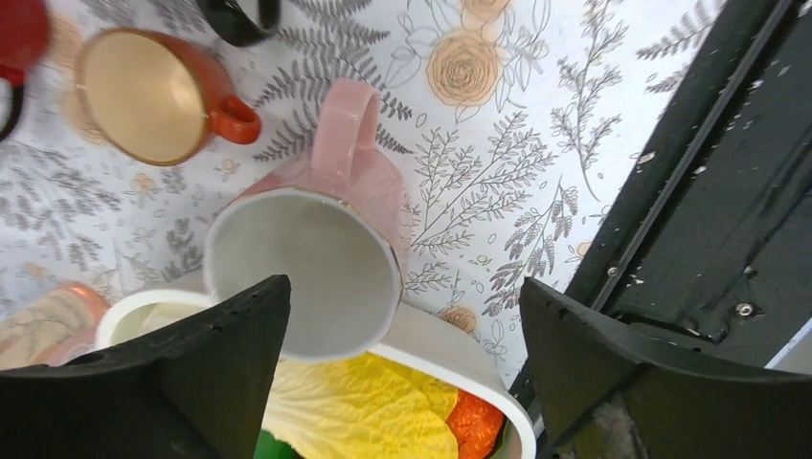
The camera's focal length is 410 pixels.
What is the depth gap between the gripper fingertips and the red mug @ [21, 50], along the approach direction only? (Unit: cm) Approx. 14.4 centimeters.
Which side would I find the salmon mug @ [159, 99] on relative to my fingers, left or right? I'd say left.
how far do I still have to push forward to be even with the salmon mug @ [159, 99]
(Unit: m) Close to 0.095 meters.
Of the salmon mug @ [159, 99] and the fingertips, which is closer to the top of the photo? The salmon mug @ [159, 99] is closer to the top edge than the fingertips.
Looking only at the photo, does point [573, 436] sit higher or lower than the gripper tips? In the photo, point [573, 436] appears lower than the gripper tips.
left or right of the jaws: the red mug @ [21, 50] That's left.
